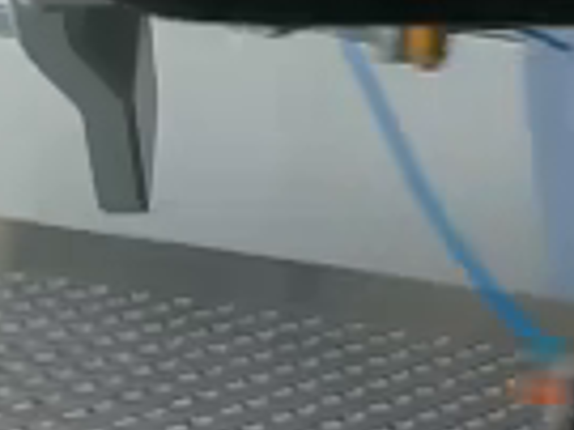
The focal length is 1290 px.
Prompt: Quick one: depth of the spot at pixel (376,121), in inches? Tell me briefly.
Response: The depth of the spot at pixel (376,121) is 43.4 in.

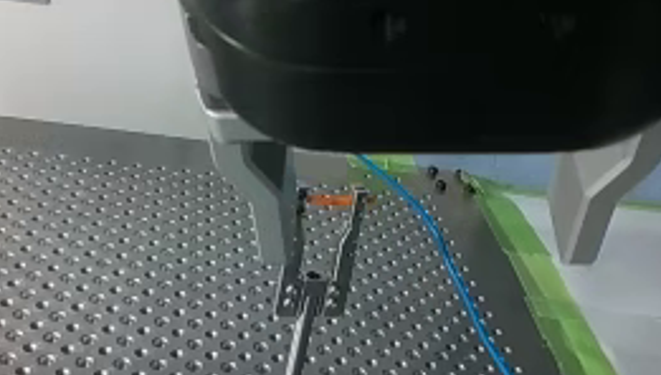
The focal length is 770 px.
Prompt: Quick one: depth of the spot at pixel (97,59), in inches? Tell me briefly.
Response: The depth of the spot at pixel (97,59) is 44.7 in.

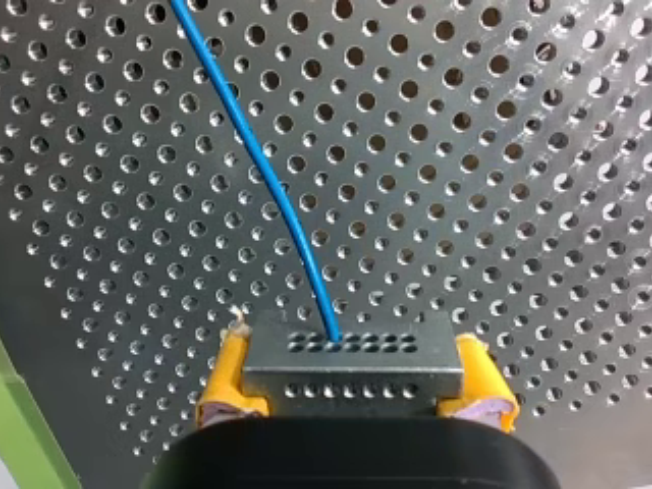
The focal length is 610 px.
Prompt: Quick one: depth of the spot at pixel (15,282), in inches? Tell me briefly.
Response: The depth of the spot at pixel (15,282) is 13.5 in.

